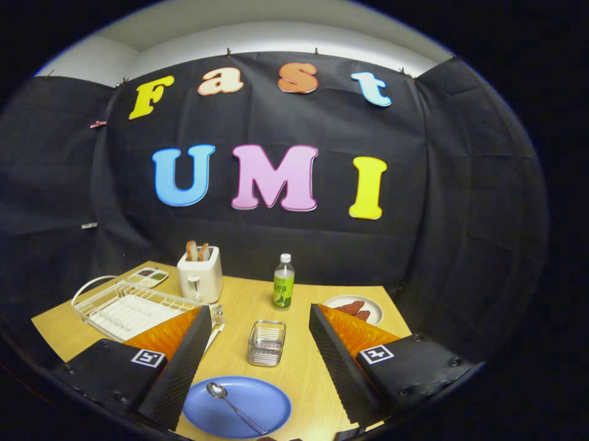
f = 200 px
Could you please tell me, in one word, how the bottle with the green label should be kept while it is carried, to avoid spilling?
Upright
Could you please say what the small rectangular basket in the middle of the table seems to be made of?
Metal wire
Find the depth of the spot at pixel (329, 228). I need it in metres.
0.832
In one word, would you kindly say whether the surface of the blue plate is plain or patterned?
Plain
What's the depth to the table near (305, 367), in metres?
0.336
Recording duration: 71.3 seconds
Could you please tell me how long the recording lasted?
The recording lasted 71.3 seconds.
